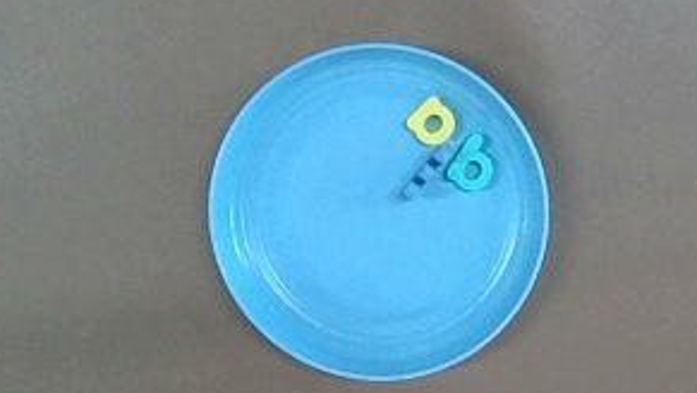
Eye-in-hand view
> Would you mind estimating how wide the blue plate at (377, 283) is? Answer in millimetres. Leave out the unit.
197
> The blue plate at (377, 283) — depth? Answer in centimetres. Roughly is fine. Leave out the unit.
56
